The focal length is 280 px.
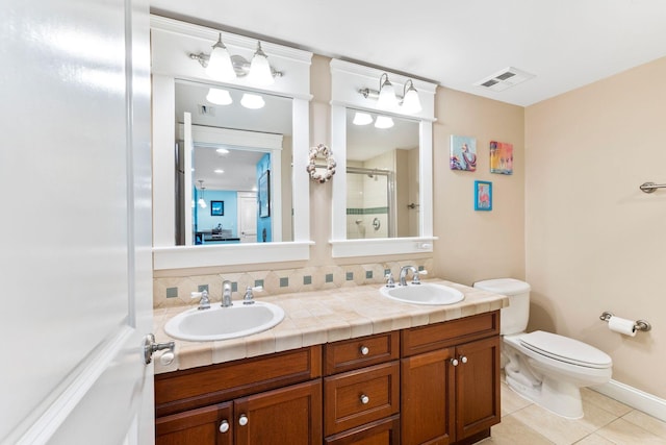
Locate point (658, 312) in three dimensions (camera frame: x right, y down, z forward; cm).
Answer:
(211, 58, 181)

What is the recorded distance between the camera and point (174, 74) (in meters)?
1.45

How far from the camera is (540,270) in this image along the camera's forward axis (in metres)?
2.46

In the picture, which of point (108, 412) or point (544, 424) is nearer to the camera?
point (108, 412)

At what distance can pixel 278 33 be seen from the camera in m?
1.58

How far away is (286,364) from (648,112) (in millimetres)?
2743

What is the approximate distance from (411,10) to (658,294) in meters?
2.34

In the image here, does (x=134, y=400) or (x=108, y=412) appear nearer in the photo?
(x=108, y=412)

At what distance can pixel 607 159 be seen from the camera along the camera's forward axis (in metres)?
2.05

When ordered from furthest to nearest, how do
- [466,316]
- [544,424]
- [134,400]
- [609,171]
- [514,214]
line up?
[514,214] → [609,171] → [544,424] → [466,316] → [134,400]

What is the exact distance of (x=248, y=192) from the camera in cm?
165

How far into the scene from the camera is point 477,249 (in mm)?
2314

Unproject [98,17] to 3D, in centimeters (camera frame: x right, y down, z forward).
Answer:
(-36, -31, 42)

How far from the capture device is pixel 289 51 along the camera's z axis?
1.66 meters

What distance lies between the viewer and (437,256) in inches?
84.4

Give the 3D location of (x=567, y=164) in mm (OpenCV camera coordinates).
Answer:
(1913, -475, 2271)

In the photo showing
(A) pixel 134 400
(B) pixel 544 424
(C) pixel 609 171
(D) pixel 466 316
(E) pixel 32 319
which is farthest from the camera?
(C) pixel 609 171

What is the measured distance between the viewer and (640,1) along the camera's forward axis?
135cm

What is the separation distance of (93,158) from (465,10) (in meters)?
1.74

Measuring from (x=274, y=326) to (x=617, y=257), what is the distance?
7.99 ft

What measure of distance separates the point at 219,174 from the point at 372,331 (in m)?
1.16

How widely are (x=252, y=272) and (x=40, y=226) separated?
136 centimetres
